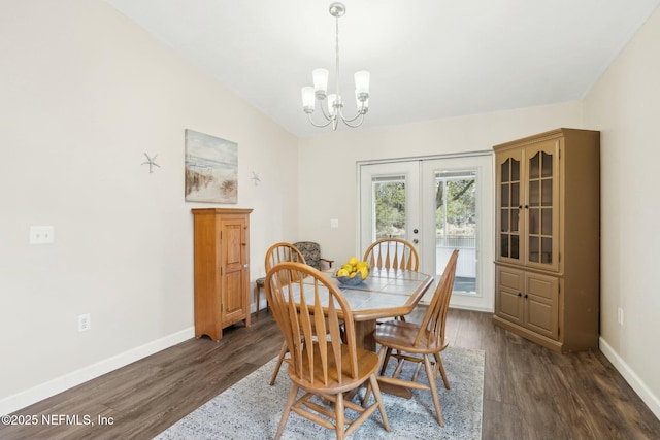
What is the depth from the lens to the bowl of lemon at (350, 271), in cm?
221.1
